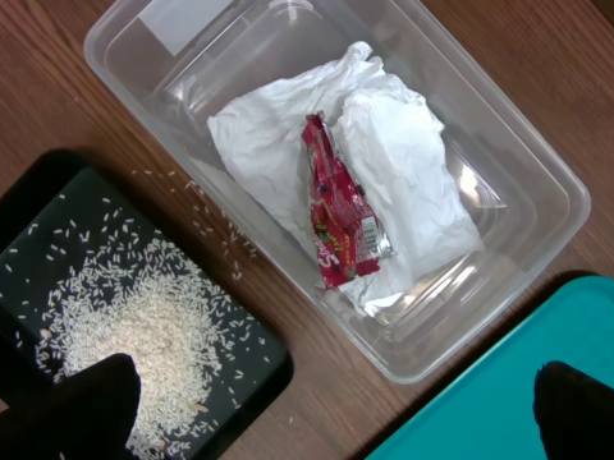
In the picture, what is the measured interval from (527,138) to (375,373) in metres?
0.236

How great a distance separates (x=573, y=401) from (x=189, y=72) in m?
0.373

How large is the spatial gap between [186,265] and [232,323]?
0.066m

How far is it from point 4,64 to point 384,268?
1.238 ft

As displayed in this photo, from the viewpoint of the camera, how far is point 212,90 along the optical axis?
37.3 cm

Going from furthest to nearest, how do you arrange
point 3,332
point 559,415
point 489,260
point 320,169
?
point 3,332 → point 489,260 → point 320,169 → point 559,415

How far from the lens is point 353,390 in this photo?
0.375 meters

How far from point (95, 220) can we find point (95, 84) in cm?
12.0

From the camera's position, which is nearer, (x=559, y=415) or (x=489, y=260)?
(x=559, y=415)

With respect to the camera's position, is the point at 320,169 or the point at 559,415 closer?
the point at 559,415

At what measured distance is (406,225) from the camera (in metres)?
0.348

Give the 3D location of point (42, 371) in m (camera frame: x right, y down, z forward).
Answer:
(-0.231, 0.124, 0.382)

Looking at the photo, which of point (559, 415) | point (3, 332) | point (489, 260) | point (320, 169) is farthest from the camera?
point (3, 332)

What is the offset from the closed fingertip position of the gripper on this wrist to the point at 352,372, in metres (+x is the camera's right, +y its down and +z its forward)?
(0.035, 0.095, 0.280)

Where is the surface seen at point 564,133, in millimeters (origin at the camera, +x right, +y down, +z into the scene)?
(239, -90, 365)

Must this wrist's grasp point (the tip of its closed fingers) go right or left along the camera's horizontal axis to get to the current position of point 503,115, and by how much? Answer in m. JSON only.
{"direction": "right", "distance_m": 0.127}

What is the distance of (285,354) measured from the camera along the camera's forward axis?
0.372 meters

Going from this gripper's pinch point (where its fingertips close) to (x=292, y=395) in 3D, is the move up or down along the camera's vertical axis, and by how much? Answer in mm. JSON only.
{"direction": "down", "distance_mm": 116}

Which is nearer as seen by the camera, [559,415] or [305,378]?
[559,415]

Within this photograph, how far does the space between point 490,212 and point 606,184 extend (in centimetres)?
11.8

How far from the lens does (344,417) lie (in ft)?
1.231

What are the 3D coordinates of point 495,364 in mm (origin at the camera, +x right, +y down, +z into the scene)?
(173, 124, 366)

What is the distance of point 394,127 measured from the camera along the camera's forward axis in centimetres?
33.7

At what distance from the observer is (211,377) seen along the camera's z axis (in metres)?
0.375

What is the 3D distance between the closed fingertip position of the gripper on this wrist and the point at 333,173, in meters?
0.244

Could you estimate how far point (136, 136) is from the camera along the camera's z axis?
38.1 cm

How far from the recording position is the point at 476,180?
14.21 inches
